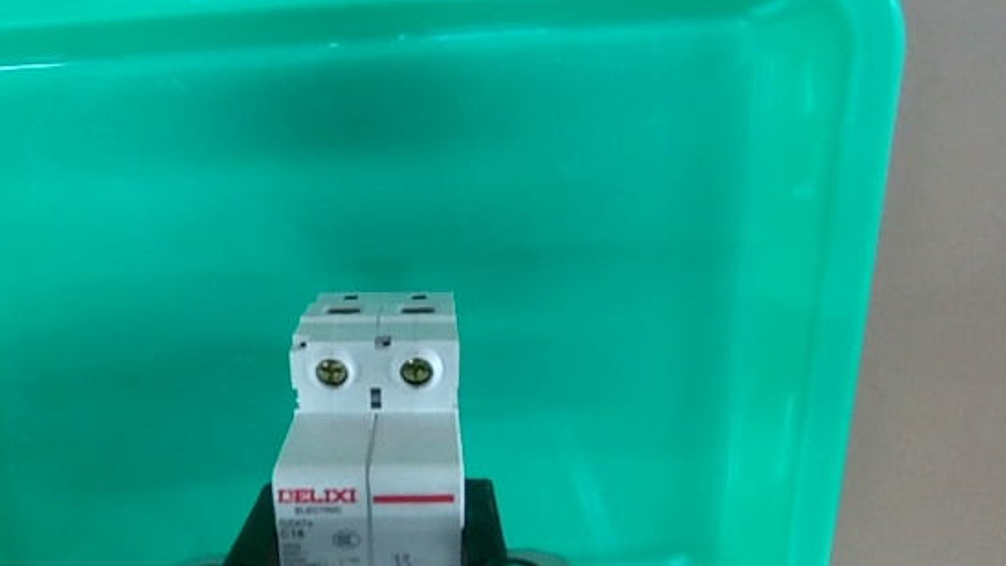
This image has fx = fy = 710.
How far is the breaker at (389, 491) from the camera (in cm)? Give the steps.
Real size ≈ 3.6 cm
Edges: (274, 491), (463, 491)
Size in pixels = 463 - 274 = 189 px
Distance from the camera = focal length × real size / size in pixels = 710 × 3.6 / 189 = 13.5 cm
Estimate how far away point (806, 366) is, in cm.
22.5
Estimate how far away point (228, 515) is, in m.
0.264
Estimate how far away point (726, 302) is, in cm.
24.1
